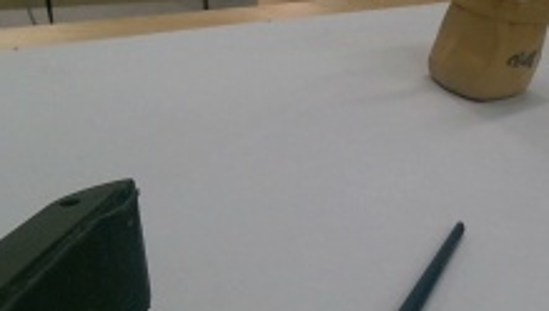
Which is the more faraway one, pixel (109,3) or pixel (495,209)?
(A) pixel (495,209) (B) pixel (109,3)
B

In this picture, how far from the camera is pixel (61,56)?
(A) 19.9 centimeters (B) 38.8 centimeters
B

Along the viewing direction, how far away is pixel (535,13)?
(A) 35.7 centimeters (B) 78.0 centimeters (C) 7.5 centimeters (D) 16.4 centimeters
A

how much farther is pixel (507,199) compared to pixel (507,307)
(A) 14.6 centimeters (B) 67.0 centimeters (C) 31.2 centimeters (D) 6.8 centimeters
D

Report the point-to-point distance between pixel (109,3) and pixel (495,209).
(A) 295.9 centimeters (B) 154.0 centimeters
B

Give me the depth of pixel (169,304).
(A) 30.5 centimeters (B) 46.0 centimeters (C) 13.3 centimeters (D) 20.2 centimeters
D

Estimate, in the real 3D scene, the distance from pixel (61,56) to pixel (507,307).
(A) 14.6 centimeters (B) 32.0 centimeters
B

